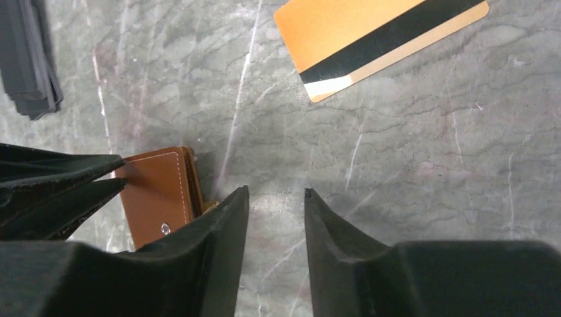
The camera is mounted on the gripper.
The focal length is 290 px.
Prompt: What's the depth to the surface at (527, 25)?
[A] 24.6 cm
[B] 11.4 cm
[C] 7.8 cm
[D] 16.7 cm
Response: B

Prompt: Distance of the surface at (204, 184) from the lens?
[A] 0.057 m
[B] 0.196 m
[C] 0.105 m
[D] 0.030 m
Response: B

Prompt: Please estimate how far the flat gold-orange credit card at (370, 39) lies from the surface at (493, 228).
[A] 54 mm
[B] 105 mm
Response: B

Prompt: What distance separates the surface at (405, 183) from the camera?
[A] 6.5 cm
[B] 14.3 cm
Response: B

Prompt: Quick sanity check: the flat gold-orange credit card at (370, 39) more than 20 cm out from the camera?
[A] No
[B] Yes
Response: A

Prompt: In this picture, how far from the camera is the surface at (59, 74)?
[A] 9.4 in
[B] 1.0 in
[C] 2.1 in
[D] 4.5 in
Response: A

